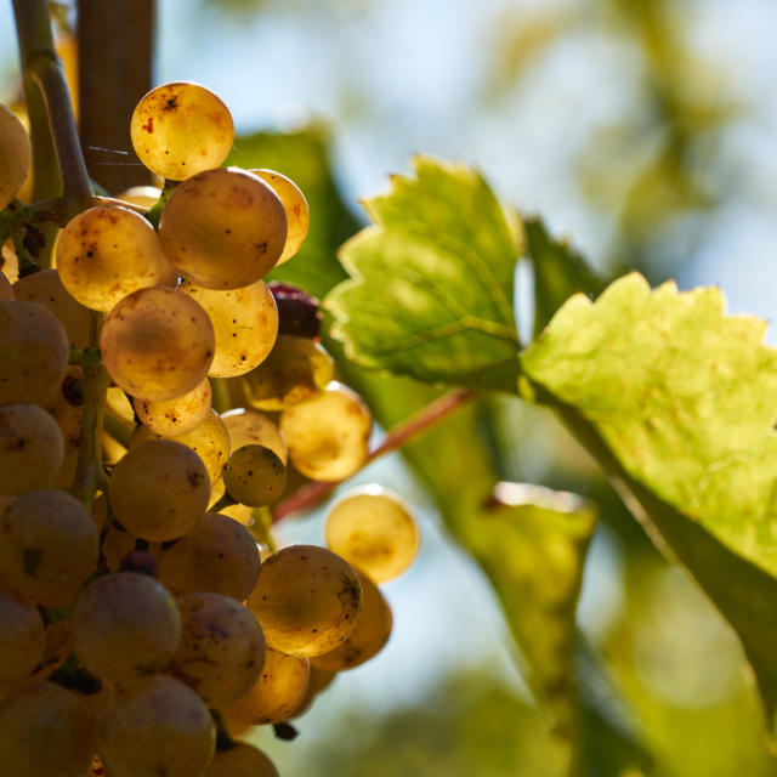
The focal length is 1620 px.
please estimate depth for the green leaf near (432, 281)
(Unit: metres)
0.243
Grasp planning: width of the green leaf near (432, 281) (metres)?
0.033
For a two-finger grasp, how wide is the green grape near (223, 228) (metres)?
0.013
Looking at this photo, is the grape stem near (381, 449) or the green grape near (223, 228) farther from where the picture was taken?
grape stem
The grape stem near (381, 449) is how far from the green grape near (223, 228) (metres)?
0.083
